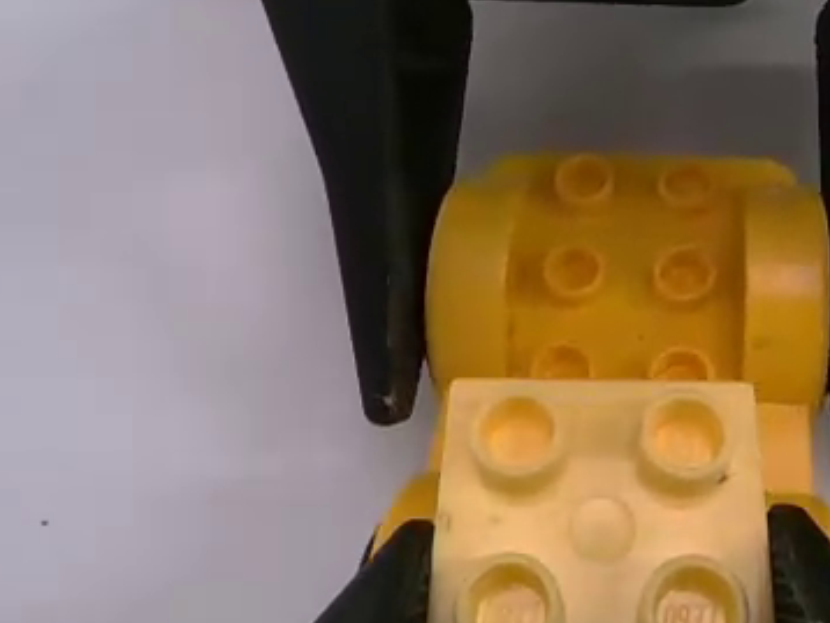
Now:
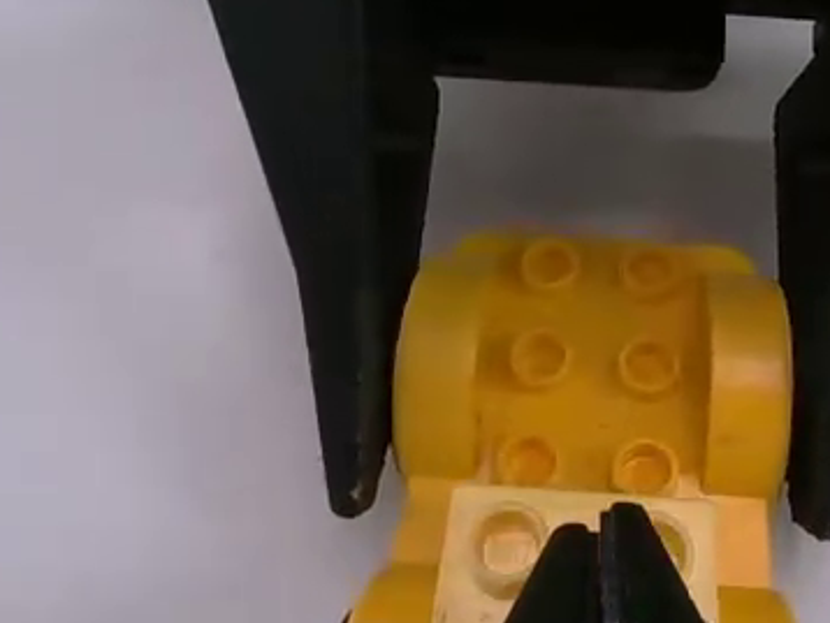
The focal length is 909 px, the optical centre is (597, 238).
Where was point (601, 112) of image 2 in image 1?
[639, 45]
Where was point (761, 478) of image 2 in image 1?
moved
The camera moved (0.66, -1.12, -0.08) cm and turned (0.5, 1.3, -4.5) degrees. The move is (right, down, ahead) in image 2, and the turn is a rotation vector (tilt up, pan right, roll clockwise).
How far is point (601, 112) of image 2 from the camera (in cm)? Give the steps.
In image 1: (639, 45)
Lens distortion: small
With the camera's turn undone = (639, 45) rotated by (-0.5, -1.3, 4.5) degrees = (633, 57)
Disparity in y = 57 - 112 = -55 px
Pixels from centre = 57 - 238 = -181 px
Depth = (focal length * move down - pixels from centre * move ahead) / disparity = (909 * (-1.12) - (-181) * (-0.08)) / (-55) = (-1018.08 - 14.48) / (-55) = -1032.56 / (-55) = 18.8 cm
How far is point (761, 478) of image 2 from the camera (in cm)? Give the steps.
In image 1: it moved, so can't triangulate
Estimated depth ≈ 12.2 cm
